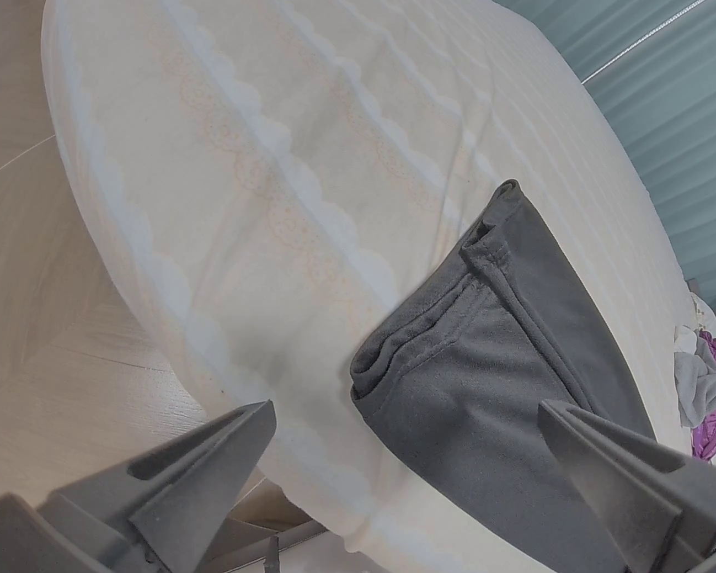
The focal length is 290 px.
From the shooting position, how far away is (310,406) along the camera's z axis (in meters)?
0.113

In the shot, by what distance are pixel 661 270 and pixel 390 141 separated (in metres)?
0.821

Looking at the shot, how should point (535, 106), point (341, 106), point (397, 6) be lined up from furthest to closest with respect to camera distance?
point (535, 106), point (397, 6), point (341, 106)

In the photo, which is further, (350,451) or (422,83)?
(422,83)

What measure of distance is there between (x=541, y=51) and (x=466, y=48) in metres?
0.605

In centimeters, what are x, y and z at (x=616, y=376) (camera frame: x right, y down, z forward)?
(24.5, 9.3, 20.1)

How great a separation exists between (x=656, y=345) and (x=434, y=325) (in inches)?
19.67

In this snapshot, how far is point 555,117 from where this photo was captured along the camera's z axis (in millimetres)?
350

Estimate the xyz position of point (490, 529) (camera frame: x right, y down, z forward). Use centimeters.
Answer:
(6.7, 13.9, 12.1)

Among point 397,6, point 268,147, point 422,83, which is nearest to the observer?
point 268,147

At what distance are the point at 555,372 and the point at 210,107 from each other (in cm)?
25.4

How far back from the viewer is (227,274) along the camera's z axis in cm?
11.2

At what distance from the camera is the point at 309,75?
150 millimetres

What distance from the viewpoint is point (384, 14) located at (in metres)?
0.218

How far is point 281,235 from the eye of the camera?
12.4 cm

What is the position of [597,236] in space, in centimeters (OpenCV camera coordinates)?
(30.6, -6.2, 28.6)

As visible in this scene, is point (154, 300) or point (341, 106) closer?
point (154, 300)

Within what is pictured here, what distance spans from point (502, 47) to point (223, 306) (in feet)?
1.875

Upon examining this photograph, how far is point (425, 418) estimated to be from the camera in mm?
120

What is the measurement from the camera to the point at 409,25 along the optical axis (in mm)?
233

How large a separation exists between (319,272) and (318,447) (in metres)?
0.074

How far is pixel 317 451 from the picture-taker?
11.1 centimetres
